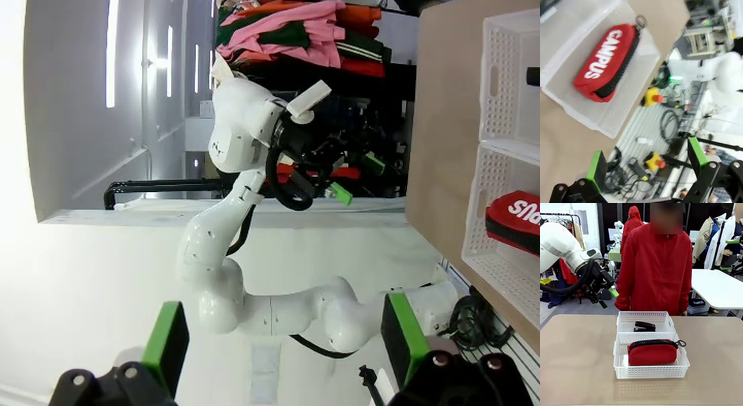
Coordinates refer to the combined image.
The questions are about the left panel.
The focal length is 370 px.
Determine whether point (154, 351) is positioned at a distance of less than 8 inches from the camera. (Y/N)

Y.

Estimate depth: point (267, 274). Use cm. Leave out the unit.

204.0

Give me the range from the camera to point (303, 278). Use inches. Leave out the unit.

81.4

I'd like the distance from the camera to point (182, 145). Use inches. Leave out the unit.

225.7

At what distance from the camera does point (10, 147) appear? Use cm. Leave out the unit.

177.2

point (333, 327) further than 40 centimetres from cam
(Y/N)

Y.

